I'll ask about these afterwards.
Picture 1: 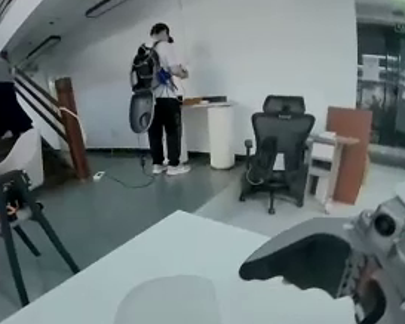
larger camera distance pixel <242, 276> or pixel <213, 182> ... Pixel <213, 182>.
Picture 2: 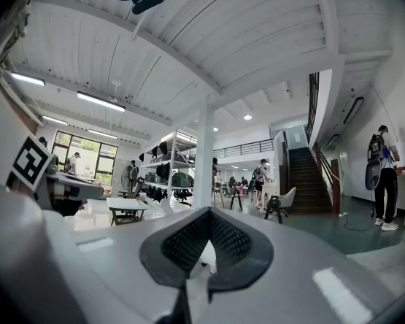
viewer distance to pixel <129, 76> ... 152 cm.
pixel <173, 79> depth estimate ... 166 cm.
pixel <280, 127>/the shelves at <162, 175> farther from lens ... Pixel <280, 127>.
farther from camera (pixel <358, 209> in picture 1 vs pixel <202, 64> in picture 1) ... Pixel <202, 64> in picture 1.
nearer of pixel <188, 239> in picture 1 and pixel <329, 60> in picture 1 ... Pixel <188, 239> in picture 1.
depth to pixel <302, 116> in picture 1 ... 173 cm.
